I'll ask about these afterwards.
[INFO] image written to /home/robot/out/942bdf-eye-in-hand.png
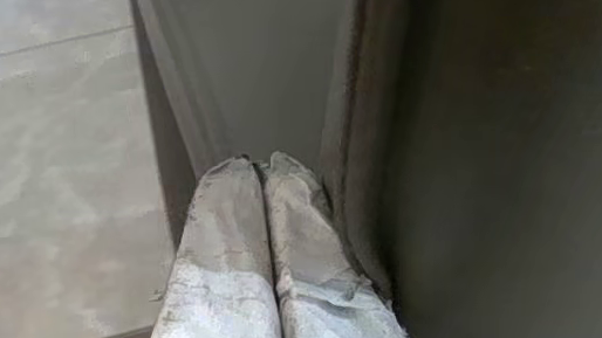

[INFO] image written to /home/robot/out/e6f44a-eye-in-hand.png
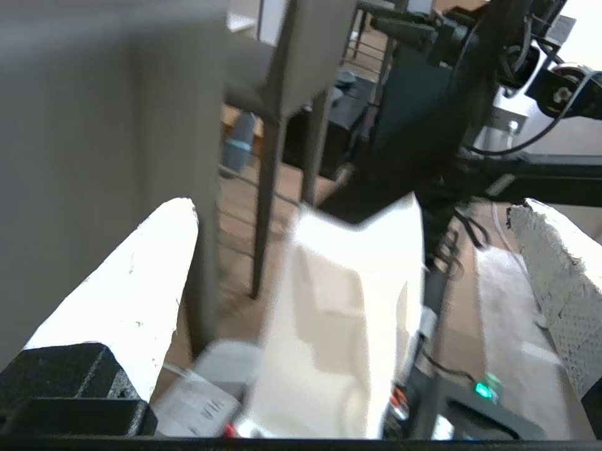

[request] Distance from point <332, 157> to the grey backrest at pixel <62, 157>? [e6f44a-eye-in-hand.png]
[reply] 150 cm
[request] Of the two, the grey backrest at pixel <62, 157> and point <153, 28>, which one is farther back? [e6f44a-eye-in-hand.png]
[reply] Point <153, 28>
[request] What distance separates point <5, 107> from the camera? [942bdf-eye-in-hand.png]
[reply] 104 cm
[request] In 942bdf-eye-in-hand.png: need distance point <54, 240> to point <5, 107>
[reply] 26 cm
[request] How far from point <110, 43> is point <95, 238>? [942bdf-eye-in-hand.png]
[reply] 38 cm
